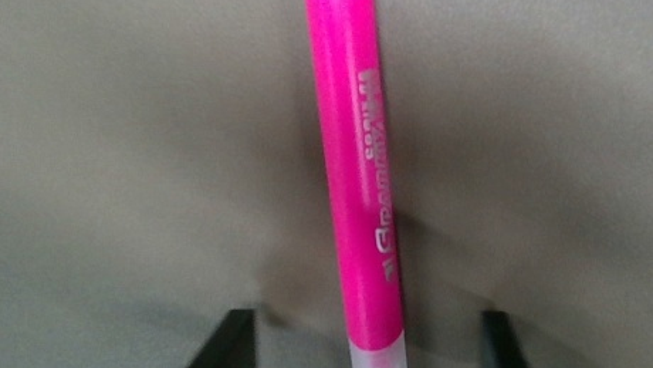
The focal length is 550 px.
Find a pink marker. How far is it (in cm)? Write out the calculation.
Pixel: (358, 209)
Opposite edges: (333, 213), (392, 207)
Size in the image = sqrt((392 - 333)^2 + (213 - 207)^2) = 59 px
Actual size: about 1.4 cm
Distance from the camera = focal length * actual size / size in the image = 550 * 1.4 / 59 = 13.1 cm
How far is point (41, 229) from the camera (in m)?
0.148
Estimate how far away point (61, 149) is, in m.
0.142
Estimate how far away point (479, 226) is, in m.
0.140
